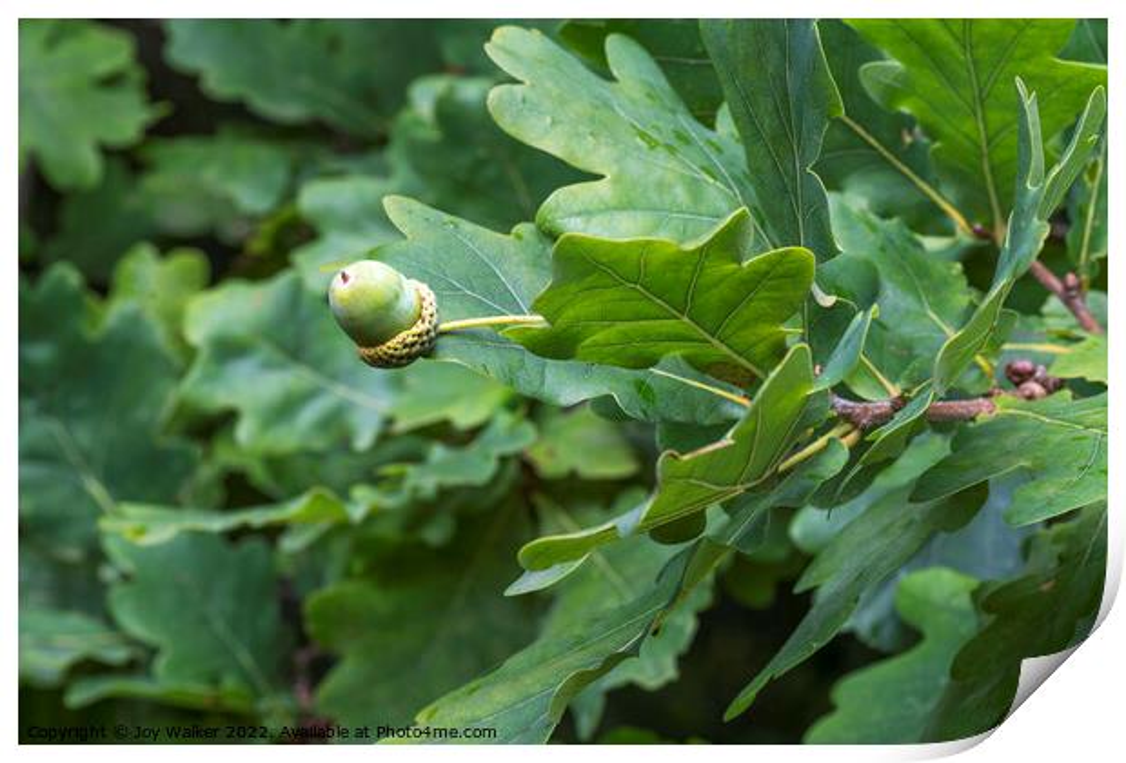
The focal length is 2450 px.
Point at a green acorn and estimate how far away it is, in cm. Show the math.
Pixel: (384, 313)
Edge pixels: (340, 271), (425, 353)
Span in the image = √((425 - 340)² + (353 - 271)²) = 118 px
Real span ≈ 2.3 cm
Depth = focal length × real span / span in the image = 2450 × 2.3 / 118 = 47.8 cm
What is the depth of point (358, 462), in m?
0.812
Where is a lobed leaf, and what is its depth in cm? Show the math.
Pixel: (672, 302)
Edge pixels: (509, 331), (807, 291)
Span in the image = √((807 - 509)² + (331 - 291)²) = 301 px
Real span ≈ 5.9 cm
Depth = focal length × real span / span in the image = 2450 × 5.9 / 301 = 48.0 cm
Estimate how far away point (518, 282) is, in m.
0.509
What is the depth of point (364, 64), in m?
0.889
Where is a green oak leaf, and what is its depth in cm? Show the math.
Pixel: (513, 291)
Edge pixels: (385, 204), (716, 422)
Span in the image = √((716 - 385)² + (422 - 204)²) = 396 px
Real span ≈ 8.2 cm
Depth = focal length × real span / span in the image = 2450 × 8.2 / 396 = 50.7 cm
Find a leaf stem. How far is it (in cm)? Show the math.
Pixel: (910, 177)
Edge pixels: (841, 115), (972, 231)
Span in the image = √((972 - 841)² + (231 - 115)²) = 175 px
Real span ≈ 4.3 cm
Depth = focal length × real span / span in the image = 2450 × 4.3 / 175 = 60.2 cm
